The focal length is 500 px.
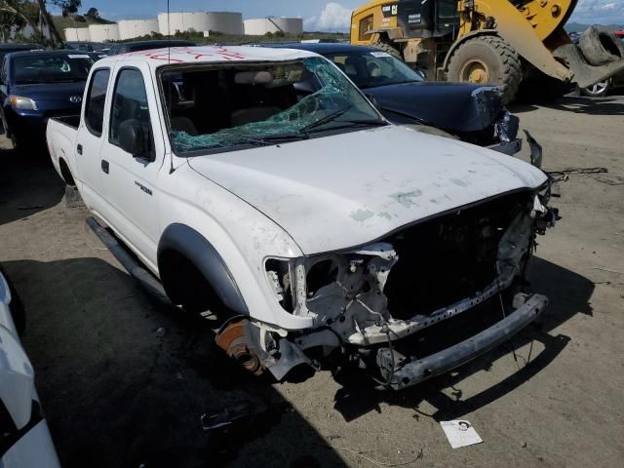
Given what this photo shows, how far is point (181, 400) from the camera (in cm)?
294

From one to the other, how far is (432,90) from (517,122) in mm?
1207

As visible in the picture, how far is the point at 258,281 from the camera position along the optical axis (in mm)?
2279

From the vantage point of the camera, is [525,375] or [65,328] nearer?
[525,375]

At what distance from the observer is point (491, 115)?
21.4 feet

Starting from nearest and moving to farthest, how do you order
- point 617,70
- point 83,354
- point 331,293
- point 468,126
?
1. point 331,293
2. point 83,354
3. point 468,126
4. point 617,70

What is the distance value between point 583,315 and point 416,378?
2.01 meters

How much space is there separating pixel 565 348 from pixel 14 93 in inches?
357

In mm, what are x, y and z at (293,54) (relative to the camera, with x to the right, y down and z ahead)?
(-148, -1481, 4141)

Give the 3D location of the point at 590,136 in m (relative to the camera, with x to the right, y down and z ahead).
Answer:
(5.16, -1.80, 9.32)

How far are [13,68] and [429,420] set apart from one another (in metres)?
9.81

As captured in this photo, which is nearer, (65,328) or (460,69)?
(65,328)

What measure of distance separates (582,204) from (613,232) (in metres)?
0.89

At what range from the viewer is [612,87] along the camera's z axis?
44.0ft

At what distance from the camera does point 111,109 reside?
385cm

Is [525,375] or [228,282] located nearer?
[228,282]

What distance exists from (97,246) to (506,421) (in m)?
4.20

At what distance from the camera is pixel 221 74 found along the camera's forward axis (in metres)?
3.87

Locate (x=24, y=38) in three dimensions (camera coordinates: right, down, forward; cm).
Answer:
(-2178, -1483, 3816)

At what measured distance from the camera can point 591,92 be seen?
1396 cm

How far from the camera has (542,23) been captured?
10.7 m

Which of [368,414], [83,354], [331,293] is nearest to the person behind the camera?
[331,293]

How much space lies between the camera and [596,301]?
3836 millimetres
